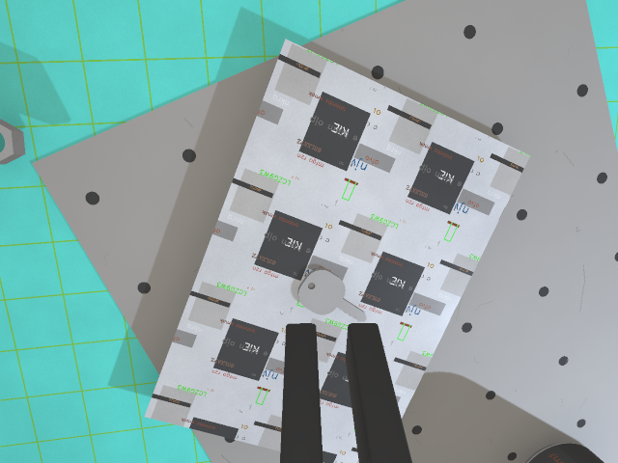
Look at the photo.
The 3D distance between the key at (326, 294) and the book at (345, 215) comes to 4.4 centimeters.
The 3D distance between pixel (227, 205) and pixel (284, 254) comes to 3.9 centimeters.
The 3D distance between pixel (595, 164) and pixel (544, 67) comes to 7.0 centimeters.
The 3D distance between pixel (592, 362) and pixel (518, 363) comes to 5.7 centimeters.
Between the book at (345, 215) and pixel (592, 362), the lens is nearest to the book at (345, 215).
Measured from the camera, the key at (326, 294) is 20.5 centimeters away.
The distance between the lens and pixel (544, 67) is 21.9 centimeters.
